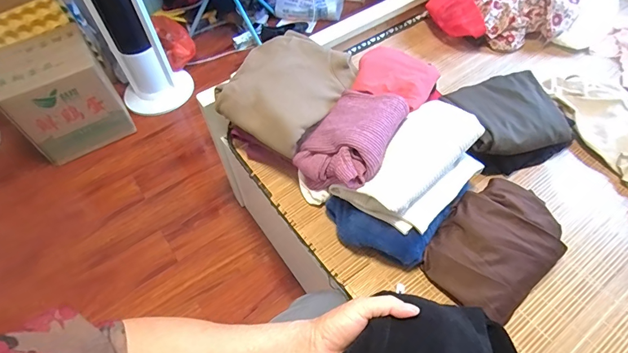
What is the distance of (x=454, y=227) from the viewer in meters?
0.703

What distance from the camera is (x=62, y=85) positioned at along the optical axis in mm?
1288

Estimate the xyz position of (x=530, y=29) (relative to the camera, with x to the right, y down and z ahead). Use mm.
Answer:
(604, -412, 1067)

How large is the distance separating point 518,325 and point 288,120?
557 mm

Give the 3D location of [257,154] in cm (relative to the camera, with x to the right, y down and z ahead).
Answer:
(-13.2, -5.1, 89.8)

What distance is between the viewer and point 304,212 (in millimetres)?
815

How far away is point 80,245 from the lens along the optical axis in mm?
1282

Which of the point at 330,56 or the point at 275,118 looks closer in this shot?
the point at 275,118

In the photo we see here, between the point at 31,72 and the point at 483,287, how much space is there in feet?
4.772

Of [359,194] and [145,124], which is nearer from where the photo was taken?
[359,194]

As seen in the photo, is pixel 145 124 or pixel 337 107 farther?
pixel 145 124

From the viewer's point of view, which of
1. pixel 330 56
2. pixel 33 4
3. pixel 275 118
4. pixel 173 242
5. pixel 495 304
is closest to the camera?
pixel 495 304

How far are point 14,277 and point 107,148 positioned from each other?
0.537 metres

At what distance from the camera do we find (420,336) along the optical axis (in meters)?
0.360

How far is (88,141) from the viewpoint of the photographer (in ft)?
4.829

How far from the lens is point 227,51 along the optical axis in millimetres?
1798

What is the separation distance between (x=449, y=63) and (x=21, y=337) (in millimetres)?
1053

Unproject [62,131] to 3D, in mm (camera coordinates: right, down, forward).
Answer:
(-926, -167, 1408)

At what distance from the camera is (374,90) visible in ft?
2.742

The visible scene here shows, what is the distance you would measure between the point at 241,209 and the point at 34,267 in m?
0.717

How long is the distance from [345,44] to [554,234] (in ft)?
2.342

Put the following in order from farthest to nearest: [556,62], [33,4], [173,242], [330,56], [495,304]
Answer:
[33,4], [173,242], [556,62], [330,56], [495,304]

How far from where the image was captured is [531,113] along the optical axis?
2.634 feet
